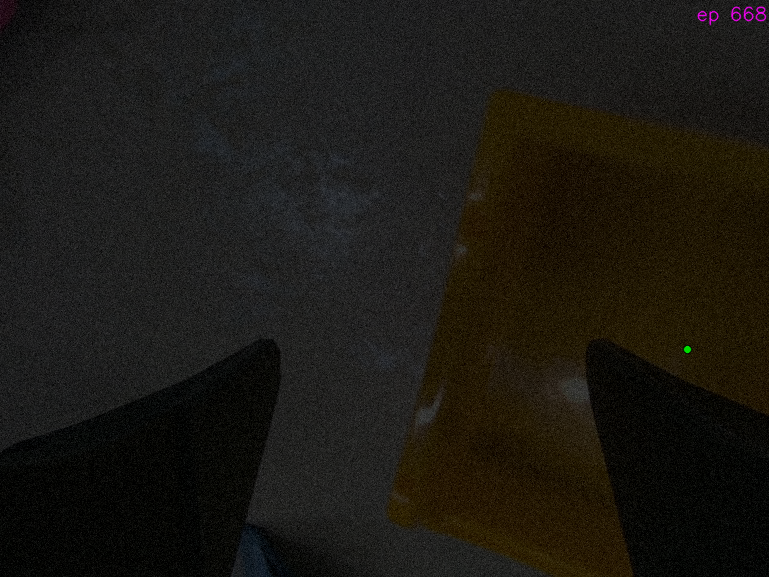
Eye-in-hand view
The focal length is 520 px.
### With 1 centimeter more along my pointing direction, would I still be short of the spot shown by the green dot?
Yes

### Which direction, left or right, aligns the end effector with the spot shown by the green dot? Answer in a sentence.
The lateral correction needed for the spot shown by the green dot is to the right.

